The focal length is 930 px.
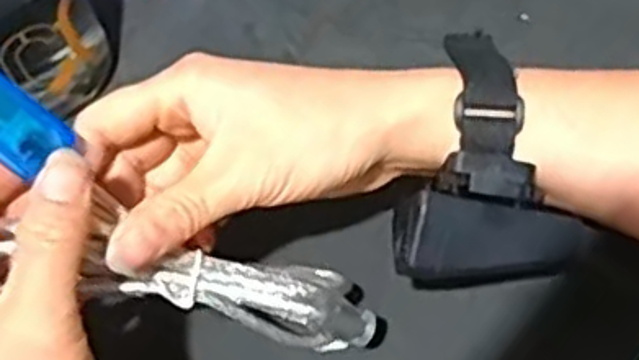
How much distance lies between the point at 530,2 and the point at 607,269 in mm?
207

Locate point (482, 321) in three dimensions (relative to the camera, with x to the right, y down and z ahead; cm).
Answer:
(7.0, 6.1, 39.8)

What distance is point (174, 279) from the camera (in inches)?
14.51

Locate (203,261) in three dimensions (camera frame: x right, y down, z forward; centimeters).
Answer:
(-4.3, 3.0, 37.2)

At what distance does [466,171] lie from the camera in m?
0.355

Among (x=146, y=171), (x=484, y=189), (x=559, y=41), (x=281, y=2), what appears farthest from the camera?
(x=281, y=2)

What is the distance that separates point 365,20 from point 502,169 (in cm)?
23.0

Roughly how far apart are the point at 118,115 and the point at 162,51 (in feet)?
0.690

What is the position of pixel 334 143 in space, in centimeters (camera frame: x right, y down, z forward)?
(0.6, -1.4, 36.1)

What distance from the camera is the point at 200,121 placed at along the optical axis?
1.226ft

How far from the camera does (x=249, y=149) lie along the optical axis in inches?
14.05

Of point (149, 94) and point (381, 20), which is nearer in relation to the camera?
point (149, 94)

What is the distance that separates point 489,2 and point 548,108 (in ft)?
0.610

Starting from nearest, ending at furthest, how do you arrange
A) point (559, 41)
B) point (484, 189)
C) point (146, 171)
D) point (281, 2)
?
point (484, 189)
point (146, 171)
point (559, 41)
point (281, 2)

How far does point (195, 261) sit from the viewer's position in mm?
371

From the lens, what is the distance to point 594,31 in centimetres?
50.7

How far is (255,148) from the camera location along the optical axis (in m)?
0.357

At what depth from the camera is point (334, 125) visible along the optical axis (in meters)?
0.360

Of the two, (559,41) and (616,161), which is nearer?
(616,161)

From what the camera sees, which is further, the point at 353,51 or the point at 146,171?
the point at 353,51

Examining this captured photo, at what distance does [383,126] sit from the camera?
363 mm

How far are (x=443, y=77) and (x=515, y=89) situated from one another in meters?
0.030

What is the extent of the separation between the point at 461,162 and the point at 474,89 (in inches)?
1.30
